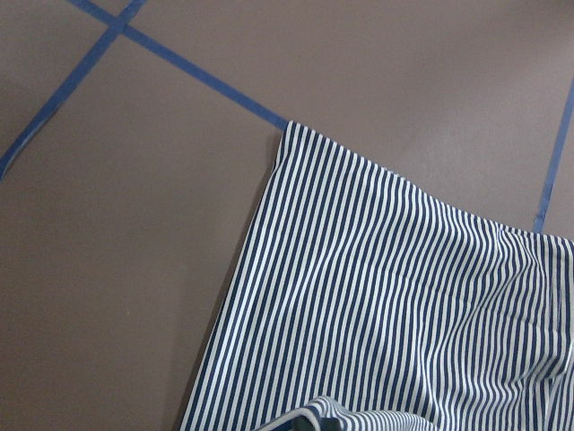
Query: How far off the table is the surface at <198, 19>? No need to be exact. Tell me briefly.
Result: Its height is 0.00 metres.
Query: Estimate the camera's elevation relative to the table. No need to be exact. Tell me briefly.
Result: It's 0.31 metres up.
